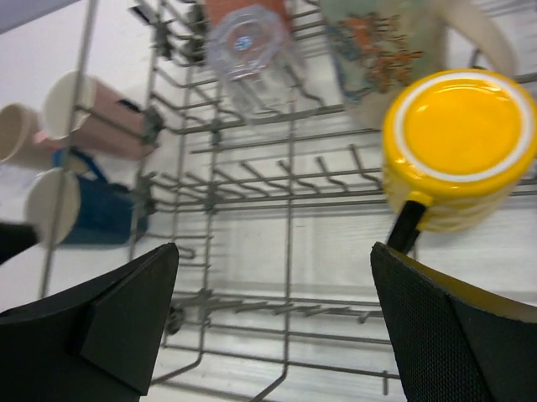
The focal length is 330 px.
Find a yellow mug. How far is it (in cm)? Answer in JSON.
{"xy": [459, 141], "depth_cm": 18.2}
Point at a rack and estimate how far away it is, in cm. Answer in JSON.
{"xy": [219, 192], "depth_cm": 38.8}
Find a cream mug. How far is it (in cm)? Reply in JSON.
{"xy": [387, 43], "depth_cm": 19.7}
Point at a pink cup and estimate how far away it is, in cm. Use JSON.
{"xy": [92, 133], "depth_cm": 35.4}
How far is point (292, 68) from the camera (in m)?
0.26
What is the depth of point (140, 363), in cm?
11.3
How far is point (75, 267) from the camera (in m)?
0.46
